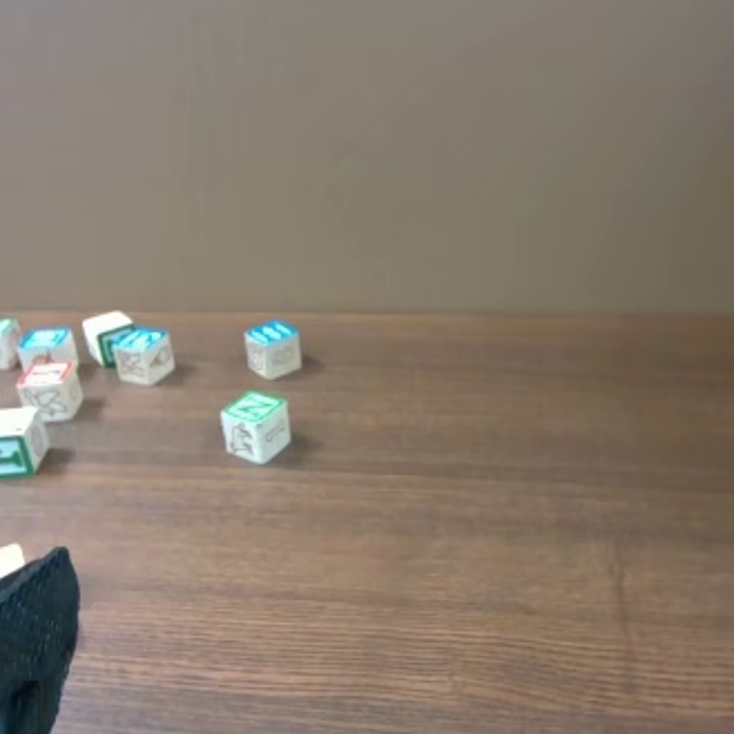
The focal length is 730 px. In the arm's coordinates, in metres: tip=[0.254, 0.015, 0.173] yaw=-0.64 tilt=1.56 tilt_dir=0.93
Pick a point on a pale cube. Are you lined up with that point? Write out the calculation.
Pale cube: at (257, 413)
Where the gripper would land, going straight down: below the image
Offset right in the image ≈ -0.103 m
Offset up in the image ≈ 0.295 m
Image right, in the arm's axes = (cos(yaw), sin(yaw)) = (cos(-0.64), sin(-0.64)) = (0.802, -0.597)
Image up, in the arm's axes = (-sin(yaw), cos(yaw)) = (0.597, 0.802)
Move = offset right × image right + offset up × image up = -0.103 × (0.802, -0.597) + 0.295 × (0.597, 0.802) = (0.094, 0.298) m
New position = tip + move = (0.254, 0.015) + (0.094, 0.298) = (0.348, 0.313) m
Length of the move = √(0.094² + 0.298²) = 0.312 m
Lined up (within 0.02 m)? 0.312 ≥ 0.02, so no
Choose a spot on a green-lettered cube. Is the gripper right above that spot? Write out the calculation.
Green-lettered cube: at (10, 440)
Where the gripper would land, going straight down: below the image
Offset right in the image ≈ -0.245 m
Offset up in the image ≈ 0.279 m
Image right, in the arm's axes = (cos(yaw), sin(yaw)) = (cos(-0.64), sin(-0.64)) = (0.802, -0.597)
Image up, in the arm's axes = (-sin(yaw), cos(yaw)) = (0.597, 0.802)
Move = offset right × image right + offset up × image up = -0.245 × (0.802, -0.597) + 0.279 × (0.597, 0.802) = (-0.030, 0.370) m
New position = tip + move = (0.254, 0.015) + (-0.030, 0.370) = (0.224, 0.385) m
Length of the move = √((-0.030)² + 0.370²) = 0.371 m
Lined up (within 0.02 m)? 0.371 ≥ 0.02, so no
